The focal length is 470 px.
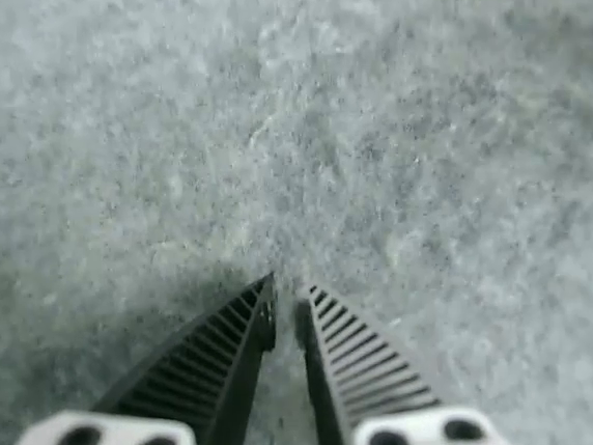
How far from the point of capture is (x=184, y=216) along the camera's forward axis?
0.168 meters

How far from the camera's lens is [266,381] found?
14.7 cm

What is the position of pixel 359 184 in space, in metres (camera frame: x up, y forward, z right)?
(0.014, 0.164, 0.022)

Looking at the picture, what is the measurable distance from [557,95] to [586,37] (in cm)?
2.8

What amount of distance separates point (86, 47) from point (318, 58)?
0.100 metres

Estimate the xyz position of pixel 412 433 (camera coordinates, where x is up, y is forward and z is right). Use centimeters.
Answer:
(-3.2, 7.2, 1.8)

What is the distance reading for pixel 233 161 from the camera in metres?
0.172

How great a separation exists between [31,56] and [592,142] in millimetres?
223

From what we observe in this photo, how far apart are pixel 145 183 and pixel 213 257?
4.0cm

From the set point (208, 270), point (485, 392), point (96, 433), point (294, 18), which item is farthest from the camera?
point (294, 18)

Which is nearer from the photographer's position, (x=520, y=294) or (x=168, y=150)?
(x=520, y=294)

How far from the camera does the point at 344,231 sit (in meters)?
0.159

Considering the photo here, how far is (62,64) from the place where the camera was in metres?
0.197

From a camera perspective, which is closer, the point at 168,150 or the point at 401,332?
the point at 401,332

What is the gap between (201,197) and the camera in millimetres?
169

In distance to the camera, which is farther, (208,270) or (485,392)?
(208,270)

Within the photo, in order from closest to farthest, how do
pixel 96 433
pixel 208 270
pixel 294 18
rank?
pixel 96 433
pixel 208 270
pixel 294 18

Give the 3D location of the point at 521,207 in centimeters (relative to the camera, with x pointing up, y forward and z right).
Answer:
(0.5, 15.4, 7.4)

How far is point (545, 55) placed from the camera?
17.1 cm

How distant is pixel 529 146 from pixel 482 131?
1.6cm

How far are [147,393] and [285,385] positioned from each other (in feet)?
0.218

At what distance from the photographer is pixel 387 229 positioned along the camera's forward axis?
157 mm

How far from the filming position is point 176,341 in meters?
0.103
